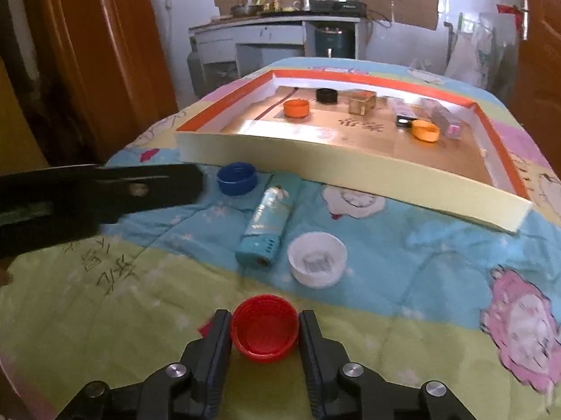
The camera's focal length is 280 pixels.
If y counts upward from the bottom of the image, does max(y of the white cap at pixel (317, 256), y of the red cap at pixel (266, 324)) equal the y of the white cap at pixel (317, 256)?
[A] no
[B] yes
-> [B] yes
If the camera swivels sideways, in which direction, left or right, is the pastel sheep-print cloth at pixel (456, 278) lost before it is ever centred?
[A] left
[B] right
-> [A] left
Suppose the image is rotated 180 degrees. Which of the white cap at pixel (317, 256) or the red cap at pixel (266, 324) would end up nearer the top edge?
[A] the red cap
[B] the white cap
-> [A] the red cap
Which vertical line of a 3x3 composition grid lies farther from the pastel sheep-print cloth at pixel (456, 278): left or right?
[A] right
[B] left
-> [B] left
